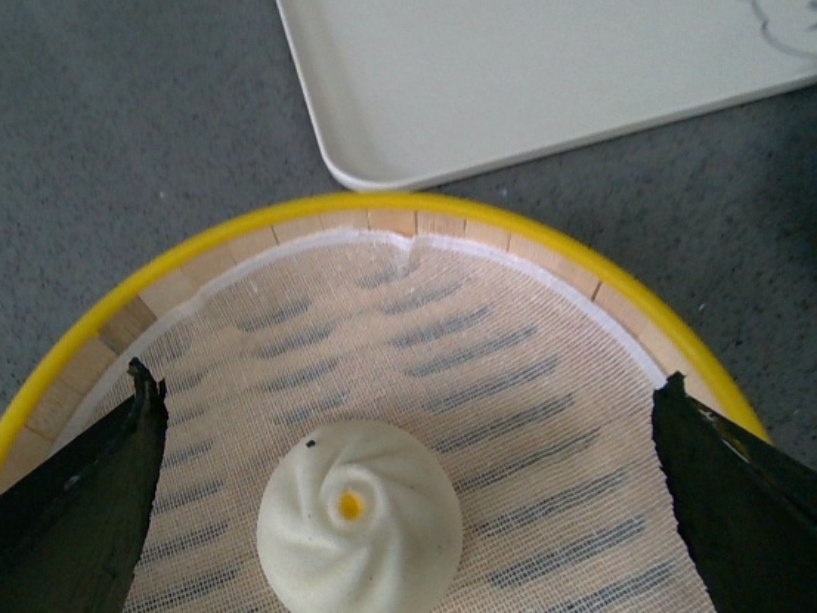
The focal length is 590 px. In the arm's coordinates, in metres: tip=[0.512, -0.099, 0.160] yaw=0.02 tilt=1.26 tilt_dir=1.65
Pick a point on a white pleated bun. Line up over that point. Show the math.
White pleated bun: at (353, 520)
Going straight down, the gripper lands at: (423, 534)
Gap right in the picture ≈ -0.017 m
Gap up in the picture ≈ 0.001 m
Picture right, in the arm's axes = (cos(yaw), sin(yaw)) = (cos(0.02), sin(0.02)) = (1.000, 0.020)
Picture up, in the arm's axes = (-sin(yaw), cos(yaw)) = (-0.020, 1.000)
Move = gap right × picture right + gap up × picture up = -0.017 × (1.000, 0.020) + 0.001 × (-0.020, 1.000) = (-0.017, 0.001) m
Goal = tip + move = (0.512, -0.099) + (-0.017, 0.001) = (0.495, -0.098) m
Length of the move = √((-0.017)² + 0.001²) = 0.017 m
Lined up already (within 0.02 m)? 0.017 < 0.02, so yes
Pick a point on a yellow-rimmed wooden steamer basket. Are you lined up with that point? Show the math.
Yellow-rimmed wooden steamer basket: at (101, 349)
Going straight down, the gripper lands at: (423, 534)
Gap right in the picture ≈ -0.103 m
Gap up in the picture ≈ 0.061 m
Picture right, in the arm's axes = (cos(yaw), sin(yaw)) = (cos(0.02), sin(0.02)) = (1.000, 0.020)
Picture up, in the arm's axes = (-sin(yaw), cos(yaw)) = (-0.020, 1.000)
Move = gap right × picture right + gap up × picture up = -0.103 × (1.000, 0.020) + 0.061 × (-0.020, 1.000) = (-0.104, 0.059) m
Goal = tip + move = (0.512, -0.099) + (-0.104, 0.059) = (0.408, -0.040) m
Length of the move = √((-0.104)² + 0.059²) = 0.120 m
Lined up (within 0.02 m)? 0.120 ≥ 0.02, so no
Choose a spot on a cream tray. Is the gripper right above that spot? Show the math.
Cream tray: at (572, 53)
Going straight down, the gripper lands at: (423, 534)
Gap right in the picture ≈ 0.102 m
Gap up in the picture ≈ 0.269 m
Picture right, in the arm's axes = (cos(yaw), sin(yaw)) = (cos(0.02), sin(0.02)) = (1.000, 0.020)
Picture up, in the arm's axes = (-sin(yaw), cos(yaw)) = (-0.020, 1.000)
Move = gap right × picture right + gap up × picture up = 0.102 × (1.000, 0.020) + 0.269 × (-0.020, 1.000) = (0.097, 0.271) m
Goal = tip + move = (0.512, -0.099) + (0.097, 0.271) = (0.609, 0.172) m
Length of the move = √(0.097² + 0.271²) = 0.288 m
Lined up (within 0.02 m)? 0.288 ≥ 0.02, so no
